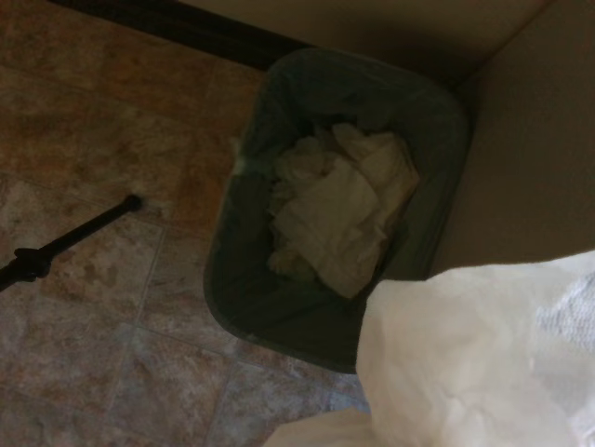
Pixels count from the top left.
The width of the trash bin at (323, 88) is 26.3 cm.
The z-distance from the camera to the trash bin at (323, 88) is 72.7 cm.
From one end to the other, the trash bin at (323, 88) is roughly 37.2 cm.
